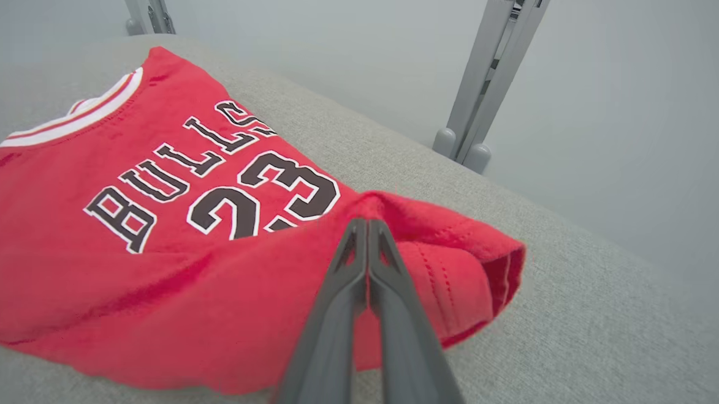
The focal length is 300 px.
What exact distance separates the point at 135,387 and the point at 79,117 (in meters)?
0.229

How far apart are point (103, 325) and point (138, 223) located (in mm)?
71

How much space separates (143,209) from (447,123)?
20.76 inches

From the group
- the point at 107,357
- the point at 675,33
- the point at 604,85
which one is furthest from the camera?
the point at 604,85

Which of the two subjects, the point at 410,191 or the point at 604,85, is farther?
the point at 604,85

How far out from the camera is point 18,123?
276 millimetres

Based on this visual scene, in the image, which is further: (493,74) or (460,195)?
(493,74)

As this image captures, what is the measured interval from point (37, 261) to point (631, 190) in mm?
682

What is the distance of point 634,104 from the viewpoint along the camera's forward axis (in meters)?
0.406

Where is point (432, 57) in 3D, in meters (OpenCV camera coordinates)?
(0.129, -0.257, 0.538)

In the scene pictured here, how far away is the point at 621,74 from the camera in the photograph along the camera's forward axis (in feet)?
1.305

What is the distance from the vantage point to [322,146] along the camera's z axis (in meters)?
0.295

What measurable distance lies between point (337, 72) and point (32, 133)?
21.64 inches

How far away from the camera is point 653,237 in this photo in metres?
0.478

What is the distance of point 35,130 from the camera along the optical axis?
235mm

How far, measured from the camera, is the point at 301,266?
4.88 inches

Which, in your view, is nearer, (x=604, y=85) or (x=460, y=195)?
(x=460, y=195)

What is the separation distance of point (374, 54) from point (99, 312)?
23.35 inches

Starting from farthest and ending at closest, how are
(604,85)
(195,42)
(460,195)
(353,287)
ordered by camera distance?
1. (195,42)
2. (604,85)
3. (460,195)
4. (353,287)

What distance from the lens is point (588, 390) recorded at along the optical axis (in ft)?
0.548

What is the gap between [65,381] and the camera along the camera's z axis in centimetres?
14.2

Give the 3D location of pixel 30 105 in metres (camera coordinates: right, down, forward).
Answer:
(-0.351, -0.103, 0.299)

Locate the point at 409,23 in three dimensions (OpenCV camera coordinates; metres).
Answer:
(0.087, -0.314, 0.529)
